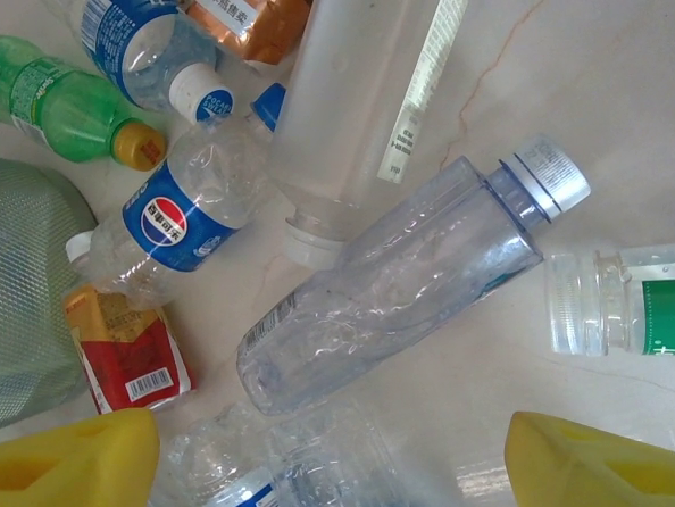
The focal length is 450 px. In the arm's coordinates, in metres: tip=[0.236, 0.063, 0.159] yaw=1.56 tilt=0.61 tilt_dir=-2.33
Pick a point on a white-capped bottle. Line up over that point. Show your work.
White-capped bottle: pixel (625, 300)
Where the gripper would land: (465, 322)
Offset right in the image ≈ 0.063 m
Offset up in the image ≈ 0.021 m
Image right, in the arm's axes = (cos(yaw), sin(yaw)) = (cos(1.56), sin(1.56)) = (0.011, 1.000)
Image up, in the arm's axes = (-sin(yaw), cos(yaw)) = (-1.000, 0.011)
Move = offset right * image right + offset up * image up = 0.063 * (0.011, 1.000) + 0.021 * (-1.000, 0.011) = (-0.020, 0.063) m
Goal = tip + move = (0.236, 0.063) + (-0.020, 0.063) = (0.216, 0.126) m
Length of the move = sqrt((-0.020)^2 + 0.063^2) = 0.066 m
Lined up to begin with (within 0.02 m)? 0.066 >= 0.02, so no
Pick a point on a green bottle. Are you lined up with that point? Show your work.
Green bottle: pixel (64, 107)
Where the gripper would land: (465, 322)
Offset right in the image ≈ -0.243 m
Offset up in the image ≈ 0.127 m
Image right, in the arm's axes = (cos(yaw), sin(yaw)) = (cos(1.56), sin(1.56)) = (0.011, 1.000)
Image up, in the arm's axes = (-sin(yaw), cos(yaw)) = (-1.000, 0.011)
Move = offset right * image right + offset up * image up = -0.243 * (0.011, 1.000) + 0.127 * (-1.000, 0.011) = (-0.130, -0.242) m
Goal = tip + move = (0.236, 0.063) + (-0.130, -0.242) = (0.106, -0.179) m
Length of the move = sqrt((-0.130)^2 + (-0.242)^2) = 0.275 m
Lined up (within 0.02 m)? 0.275 >= 0.02, so no
